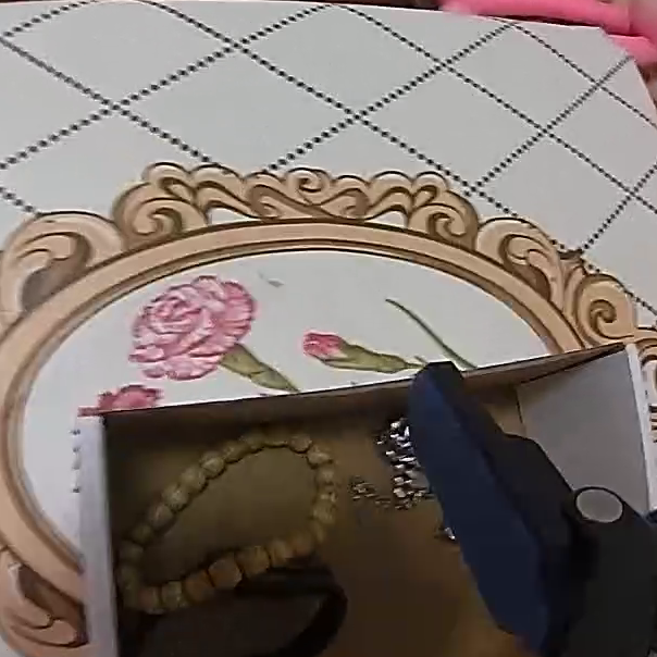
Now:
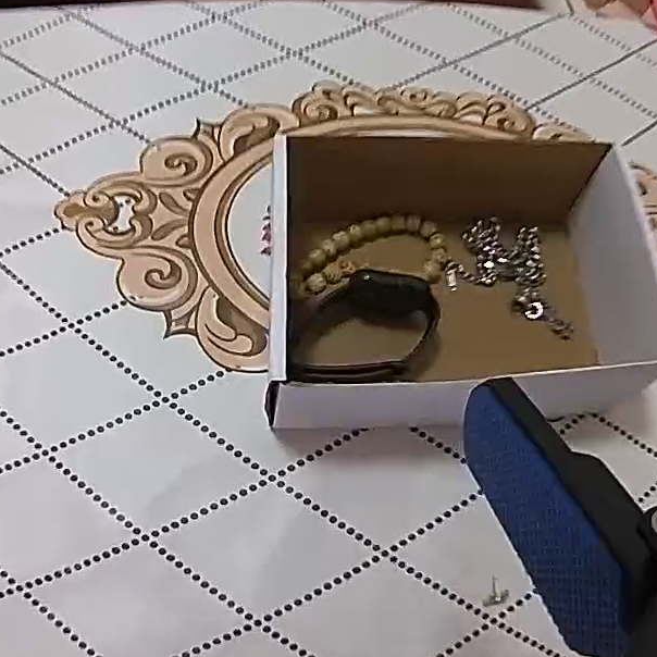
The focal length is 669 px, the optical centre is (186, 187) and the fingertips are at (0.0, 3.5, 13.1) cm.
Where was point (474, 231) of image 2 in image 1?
[388, 434]
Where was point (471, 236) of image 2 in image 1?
[384, 442]
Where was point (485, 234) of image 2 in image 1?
[403, 437]
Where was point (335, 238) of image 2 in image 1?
[184, 480]
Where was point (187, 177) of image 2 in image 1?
out of view
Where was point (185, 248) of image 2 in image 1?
out of view
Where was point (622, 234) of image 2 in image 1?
[618, 450]
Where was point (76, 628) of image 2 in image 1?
out of view
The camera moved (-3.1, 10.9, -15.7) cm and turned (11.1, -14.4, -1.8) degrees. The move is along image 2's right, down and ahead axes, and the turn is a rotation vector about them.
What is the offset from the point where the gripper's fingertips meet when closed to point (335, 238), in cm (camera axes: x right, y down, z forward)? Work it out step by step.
Match in image 1: (184, 480)
Lens distortion: noticeable, but triangulation still works here
Corrected for the turn = (184, 480) rotated by (-11.1, 14.4, 1.8) degrees = (353, 667)
Disparity in y = 667 - 238 = 429 px
Pixels from centre = 667 - 187 = 480 px
Depth = (focal length * move down - pixels from centre * move ahead) / disparity = (669 * 10.9 - 480 * (-15.7)) / 429 = (7292.1 - (-7536)) / 429 = 14828.1 / 429 = 34.6 cm
Right of the camera = (x - centre x) * depth / focal length = (335 - 186) * 34.6 / 669 = 7.7 cm
Down from the camera = (y - centre y) * depth / focal length = (238 - 187) * 34.6 / 669 = 2.6 cm
Offset = (right, down, depth) - fingertips = (7.7, 2.6, 34.6) - (0.0, 3.5, 13.1) = (7.7, -0.9, 21.5) cm
If I closed now, would that point be between the fingertips? no
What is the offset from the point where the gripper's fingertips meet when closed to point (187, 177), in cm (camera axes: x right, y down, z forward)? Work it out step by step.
Match in image 1: out of view, so can't triangulate
Depth ≈ 38.1 cm
Right of the camera = (x - centre x) * depth / focal length = (187 - 186) * 38.1 / 669 = 0.1 cm
Down from the camera = (y - centre y) * depth / focal length = (177 - 187) * 38.1 / 669 = -0.6 cm
Offset = (right, down, depth) - fingertips = (0.1, -0.6, 38.1) - (0.0, 3.5, 13.1) = (0.1, -4.1, 25.0) cm
If I closed now, would that point be between the fingertips? no
